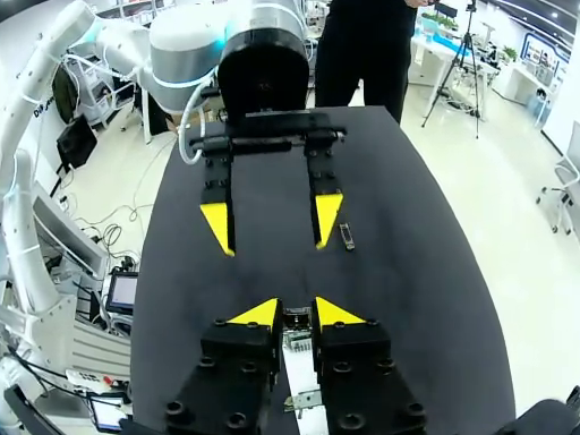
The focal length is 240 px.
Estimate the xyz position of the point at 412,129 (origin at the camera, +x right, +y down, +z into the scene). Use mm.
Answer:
(1130, -818, 1906)

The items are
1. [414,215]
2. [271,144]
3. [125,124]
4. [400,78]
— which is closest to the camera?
[271,144]

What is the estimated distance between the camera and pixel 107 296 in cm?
79.1

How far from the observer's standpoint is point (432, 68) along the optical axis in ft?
8.027

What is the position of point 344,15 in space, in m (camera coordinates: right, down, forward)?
(0.193, -0.766, 0.646)

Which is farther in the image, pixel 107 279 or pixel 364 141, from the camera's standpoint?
pixel 107 279

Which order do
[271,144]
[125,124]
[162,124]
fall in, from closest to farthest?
[271,144], [162,124], [125,124]

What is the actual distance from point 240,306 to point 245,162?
34.3cm

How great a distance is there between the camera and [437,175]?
5.114 feet

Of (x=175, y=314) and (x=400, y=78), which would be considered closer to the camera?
(x=175, y=314)

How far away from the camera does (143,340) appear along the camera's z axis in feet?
1.090

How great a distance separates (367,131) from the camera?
0.607m

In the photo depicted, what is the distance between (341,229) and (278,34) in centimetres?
35.7

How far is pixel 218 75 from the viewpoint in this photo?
140mm

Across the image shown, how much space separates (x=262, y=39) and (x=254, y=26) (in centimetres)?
3.1

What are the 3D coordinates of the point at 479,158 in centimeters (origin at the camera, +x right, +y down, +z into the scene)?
(174.8, -55.2, 165.6)

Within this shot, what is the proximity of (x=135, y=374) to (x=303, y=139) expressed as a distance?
0.462 meters

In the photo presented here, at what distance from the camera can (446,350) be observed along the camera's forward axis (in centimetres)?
28.3

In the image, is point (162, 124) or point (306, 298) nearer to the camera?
point (306, 298)

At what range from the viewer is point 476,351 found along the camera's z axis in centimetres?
26.7

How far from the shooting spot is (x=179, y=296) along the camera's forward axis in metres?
0.384

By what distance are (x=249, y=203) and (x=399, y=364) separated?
411 millimetres

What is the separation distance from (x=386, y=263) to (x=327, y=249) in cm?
10.8
